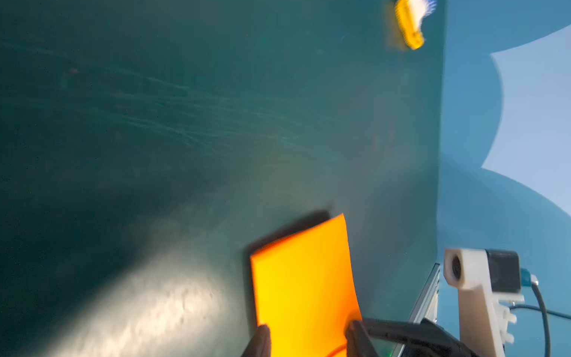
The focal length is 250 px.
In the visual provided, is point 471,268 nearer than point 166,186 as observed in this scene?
No

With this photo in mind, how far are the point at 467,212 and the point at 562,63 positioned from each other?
0.990 feet

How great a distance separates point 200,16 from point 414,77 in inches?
12.78

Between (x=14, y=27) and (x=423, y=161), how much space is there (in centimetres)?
46.7

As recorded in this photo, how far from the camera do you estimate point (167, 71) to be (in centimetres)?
11.1

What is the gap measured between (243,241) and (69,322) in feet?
0.245

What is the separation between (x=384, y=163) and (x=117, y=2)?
10.53 inches

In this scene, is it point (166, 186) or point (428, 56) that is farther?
point (428, 56)

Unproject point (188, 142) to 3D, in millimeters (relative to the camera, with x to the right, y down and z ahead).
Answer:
(-44, -15, 120)

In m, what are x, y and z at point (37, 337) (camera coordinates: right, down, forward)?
(-0.080, 0.048, 0.090)

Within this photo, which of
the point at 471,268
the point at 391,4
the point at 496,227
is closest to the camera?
the point at 471,268

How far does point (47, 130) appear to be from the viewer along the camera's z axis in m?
0.088

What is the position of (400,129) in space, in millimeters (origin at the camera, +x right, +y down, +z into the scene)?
(153, -61, 319)

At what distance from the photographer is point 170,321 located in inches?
4.78

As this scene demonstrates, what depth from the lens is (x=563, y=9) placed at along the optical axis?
1.247ft

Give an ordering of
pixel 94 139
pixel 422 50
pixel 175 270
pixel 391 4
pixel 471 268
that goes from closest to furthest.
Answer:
pixel 94 139
pixel 175 270
pixel 471 268
pixel 391 4
pixel 422 50

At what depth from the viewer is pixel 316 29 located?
179 mm

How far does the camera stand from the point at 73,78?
9.1 centimetres

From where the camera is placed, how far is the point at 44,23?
3.36 inches

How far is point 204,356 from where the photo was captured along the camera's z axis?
13.6 centimetres

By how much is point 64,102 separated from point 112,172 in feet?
0.082

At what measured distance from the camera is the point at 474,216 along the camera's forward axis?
1.697 feet

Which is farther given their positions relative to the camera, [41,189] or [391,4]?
[391,4]
